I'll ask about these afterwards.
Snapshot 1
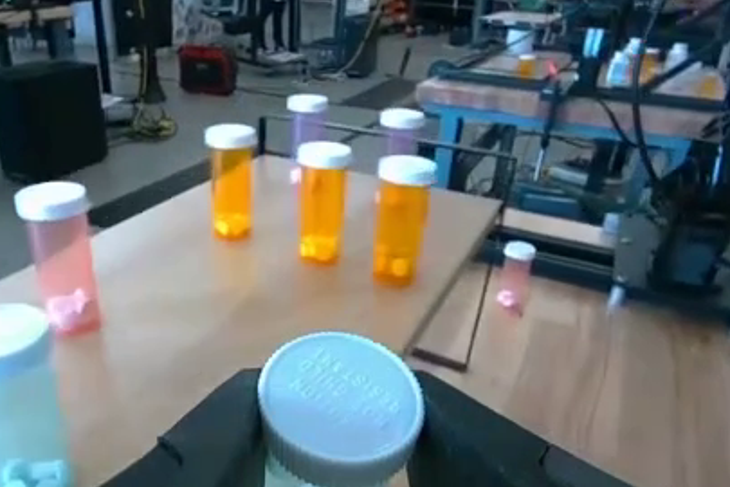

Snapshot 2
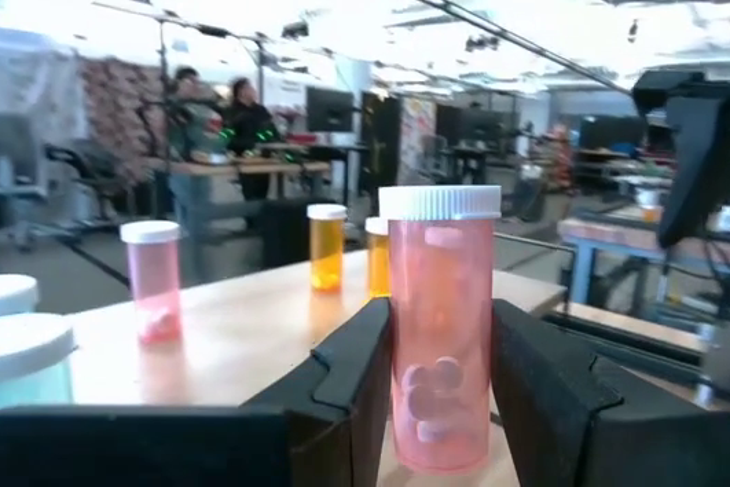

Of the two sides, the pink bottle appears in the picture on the left.
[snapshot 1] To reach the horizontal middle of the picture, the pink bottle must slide right.
